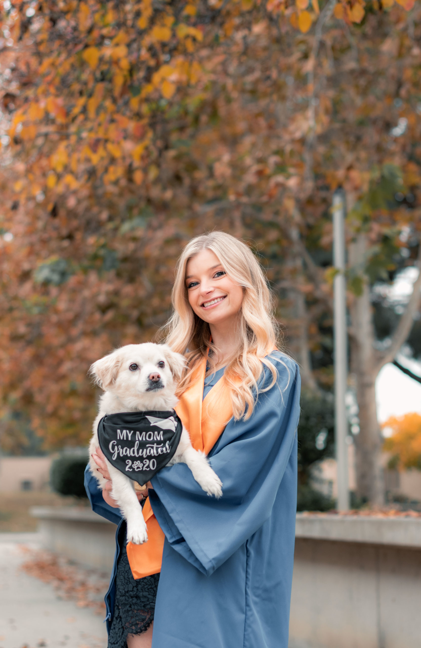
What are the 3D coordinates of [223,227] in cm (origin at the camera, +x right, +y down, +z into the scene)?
(22, -159, 1122)

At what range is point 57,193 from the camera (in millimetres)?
8133

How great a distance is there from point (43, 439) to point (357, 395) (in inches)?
1722

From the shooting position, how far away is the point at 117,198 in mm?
9789

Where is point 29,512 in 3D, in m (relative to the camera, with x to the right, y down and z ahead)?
(-9.65, 10.06, 36.44)

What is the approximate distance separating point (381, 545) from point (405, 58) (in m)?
5.89

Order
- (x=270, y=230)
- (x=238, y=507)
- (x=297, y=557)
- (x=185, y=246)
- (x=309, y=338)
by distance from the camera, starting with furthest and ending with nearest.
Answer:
(x=309, y=338)
(x=270, y=230)
(x=297, y=557)
(x=185, y=246)
(x=238, y=507)

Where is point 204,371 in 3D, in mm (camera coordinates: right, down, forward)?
(-26, 200, 2848)

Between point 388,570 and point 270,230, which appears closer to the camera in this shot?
point 388,570

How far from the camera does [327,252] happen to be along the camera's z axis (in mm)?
14977

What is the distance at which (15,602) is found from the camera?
9398 mm

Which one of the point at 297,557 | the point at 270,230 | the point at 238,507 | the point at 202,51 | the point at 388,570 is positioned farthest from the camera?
the point at 270,230

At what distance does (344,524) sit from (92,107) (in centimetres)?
394

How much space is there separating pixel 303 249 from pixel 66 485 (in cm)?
861

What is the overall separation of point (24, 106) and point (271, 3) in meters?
2.15

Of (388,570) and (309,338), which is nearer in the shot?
(388,570)

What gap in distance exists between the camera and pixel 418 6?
662cm

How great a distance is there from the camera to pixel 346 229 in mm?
10445

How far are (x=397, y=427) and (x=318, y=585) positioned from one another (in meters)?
17.2

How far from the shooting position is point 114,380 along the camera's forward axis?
290 cm

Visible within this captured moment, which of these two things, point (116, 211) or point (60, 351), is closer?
point (116, 211)

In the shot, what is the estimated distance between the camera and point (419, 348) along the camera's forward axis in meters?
18.4

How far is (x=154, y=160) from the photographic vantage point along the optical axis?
25.1 ft
